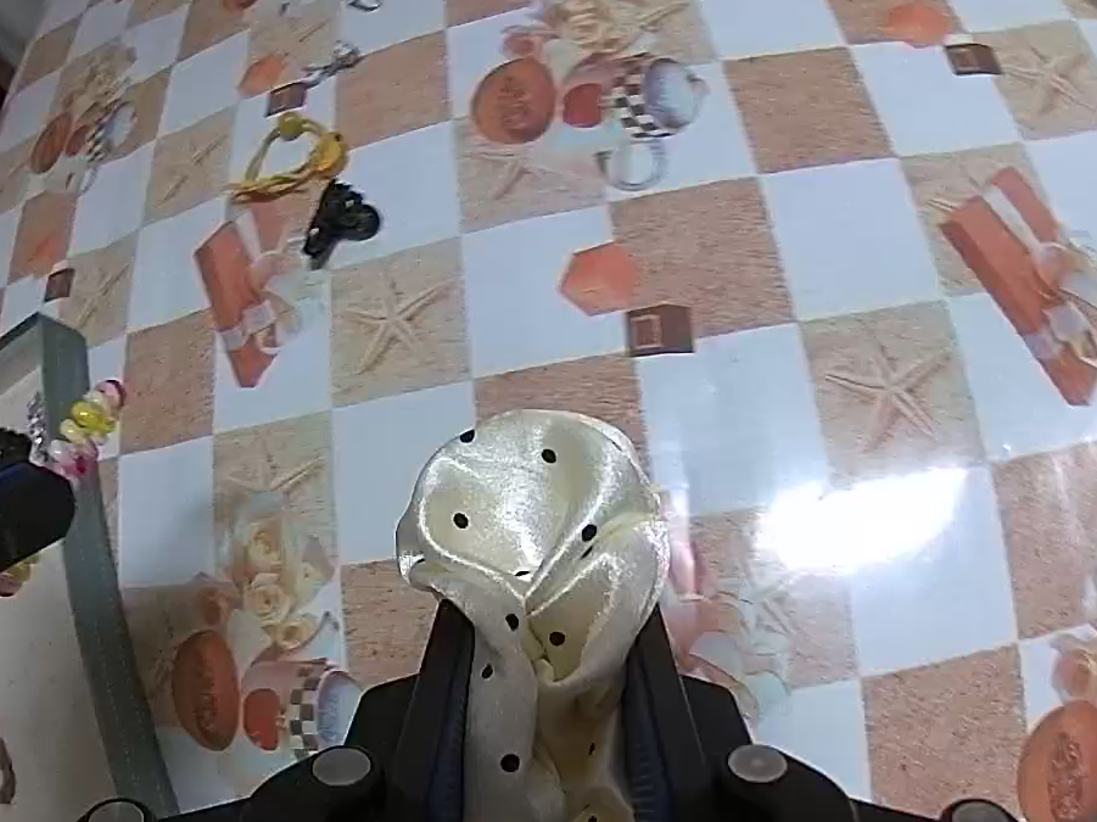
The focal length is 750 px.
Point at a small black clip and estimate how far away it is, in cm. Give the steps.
Location: (342, 218)
Opposite edges: (307, 256), (362, 197)
Apparent span = √((362 - 307)² + (256 - 197)²) = 81 px
Physical span ≈ 3.6 cm
Depth = focal length · physical span / apparent span = 750 · 3.6 / 81 = 33.3 cm
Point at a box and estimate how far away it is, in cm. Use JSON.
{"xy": [38, 730], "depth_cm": 30.1}
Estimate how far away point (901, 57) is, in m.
0.282
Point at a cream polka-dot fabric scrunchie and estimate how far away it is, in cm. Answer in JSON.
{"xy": [532, 520], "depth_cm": 12.5}
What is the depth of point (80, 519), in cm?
30.3
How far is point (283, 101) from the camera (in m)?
0.360
